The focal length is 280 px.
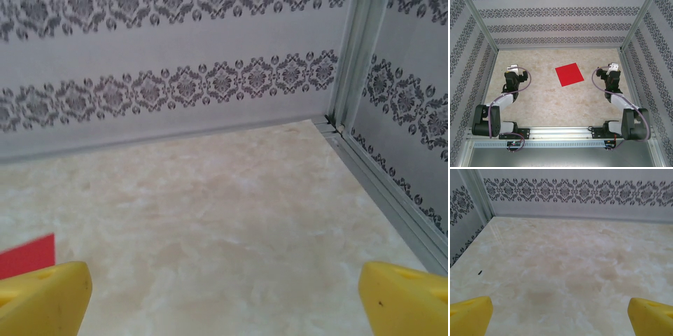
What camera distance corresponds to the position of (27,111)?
0.433m

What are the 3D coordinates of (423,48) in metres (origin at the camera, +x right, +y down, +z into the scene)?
(0.244, -0.150, 0.333)

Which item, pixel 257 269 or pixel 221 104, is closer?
pixel 257 269

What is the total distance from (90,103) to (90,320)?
12.93 inches

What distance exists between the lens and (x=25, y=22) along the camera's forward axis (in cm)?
36.5

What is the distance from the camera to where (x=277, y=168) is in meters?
0.392

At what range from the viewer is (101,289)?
269 mm

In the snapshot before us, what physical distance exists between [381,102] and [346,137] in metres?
0.088

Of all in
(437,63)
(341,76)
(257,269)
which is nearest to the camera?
(257,269)

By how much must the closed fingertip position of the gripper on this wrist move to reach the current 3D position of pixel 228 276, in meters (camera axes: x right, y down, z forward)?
(0.004, 0.070, 0.182)

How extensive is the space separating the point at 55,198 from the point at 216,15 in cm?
33.6

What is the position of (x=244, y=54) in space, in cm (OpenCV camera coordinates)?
(3.2, -18.4, 43.3)

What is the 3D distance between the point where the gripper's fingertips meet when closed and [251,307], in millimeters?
184

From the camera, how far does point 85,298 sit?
0.091 metres

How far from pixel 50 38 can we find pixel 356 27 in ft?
1.474

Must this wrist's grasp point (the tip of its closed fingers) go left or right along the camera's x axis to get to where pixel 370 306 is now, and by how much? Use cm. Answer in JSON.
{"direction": "right", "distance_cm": 4.6}

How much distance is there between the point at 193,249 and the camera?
0.299 m

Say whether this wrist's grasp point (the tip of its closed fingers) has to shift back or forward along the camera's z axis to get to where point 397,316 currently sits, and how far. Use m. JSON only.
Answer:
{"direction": "back", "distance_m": 0.019}

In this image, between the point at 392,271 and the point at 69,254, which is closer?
the point at 392,271

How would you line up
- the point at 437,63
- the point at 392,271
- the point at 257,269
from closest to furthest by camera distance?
1. the point at 392,271
2. the point at 257,269
3. the point at 437,63

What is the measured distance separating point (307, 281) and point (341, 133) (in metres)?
0.312

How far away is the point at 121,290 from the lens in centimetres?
26.8

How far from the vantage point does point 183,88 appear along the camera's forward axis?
0.452 meters

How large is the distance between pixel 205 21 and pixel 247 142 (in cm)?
18.8

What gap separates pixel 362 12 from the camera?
40.4cm

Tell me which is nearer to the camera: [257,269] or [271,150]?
[257,269]

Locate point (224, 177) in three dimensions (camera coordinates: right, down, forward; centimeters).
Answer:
(0.1, 0.9, 38.4)
